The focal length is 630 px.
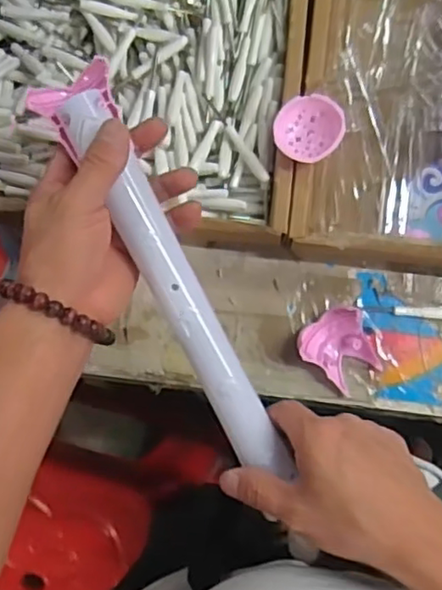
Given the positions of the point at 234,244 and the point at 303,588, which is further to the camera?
the point at 234,244

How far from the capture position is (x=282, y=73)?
48.2cm

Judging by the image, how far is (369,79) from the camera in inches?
19.44

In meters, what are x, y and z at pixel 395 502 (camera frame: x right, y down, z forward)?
(0.095, 0.112, 0.343)

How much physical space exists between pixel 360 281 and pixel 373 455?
0.179 meters

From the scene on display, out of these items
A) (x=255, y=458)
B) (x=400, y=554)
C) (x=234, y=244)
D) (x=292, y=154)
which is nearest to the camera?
(x=400, y=554)

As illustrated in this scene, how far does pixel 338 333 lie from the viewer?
1.647ft

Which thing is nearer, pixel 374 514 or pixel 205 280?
pixel 374 514

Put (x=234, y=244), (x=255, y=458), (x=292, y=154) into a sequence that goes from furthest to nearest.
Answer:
(x=234, y=244)
(x=292, y=154)
(x=255, y=458)

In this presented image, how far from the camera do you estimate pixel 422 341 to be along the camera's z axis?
0.499 m

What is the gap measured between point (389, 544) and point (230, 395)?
124mm

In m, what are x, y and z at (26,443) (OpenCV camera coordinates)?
(-0.103, 0.078, 0.341)

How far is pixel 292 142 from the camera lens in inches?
18.08

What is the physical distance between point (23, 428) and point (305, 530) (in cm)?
16.5

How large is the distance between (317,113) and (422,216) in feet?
0.369

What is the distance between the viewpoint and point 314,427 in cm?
36.6

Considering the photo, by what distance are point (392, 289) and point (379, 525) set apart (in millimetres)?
218

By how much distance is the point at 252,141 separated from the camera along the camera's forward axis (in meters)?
0.484

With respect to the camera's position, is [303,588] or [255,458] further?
[255,458]

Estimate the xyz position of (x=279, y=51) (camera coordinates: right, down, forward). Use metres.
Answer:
(0.046, -0.192, 0.493)

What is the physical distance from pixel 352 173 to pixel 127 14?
223 mm

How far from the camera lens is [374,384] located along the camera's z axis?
499 mm

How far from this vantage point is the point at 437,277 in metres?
0.503
